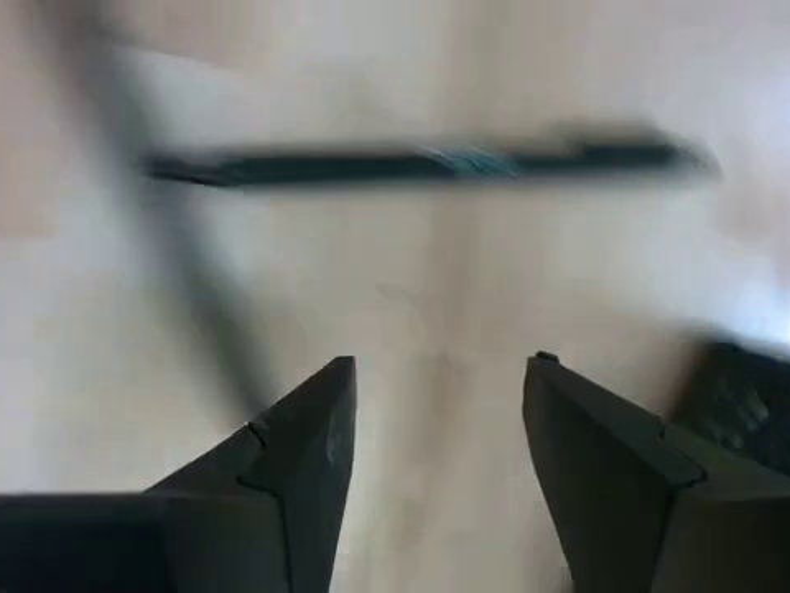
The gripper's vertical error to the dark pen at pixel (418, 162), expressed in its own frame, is four centimetres up.
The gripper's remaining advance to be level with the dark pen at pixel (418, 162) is five centimetres.
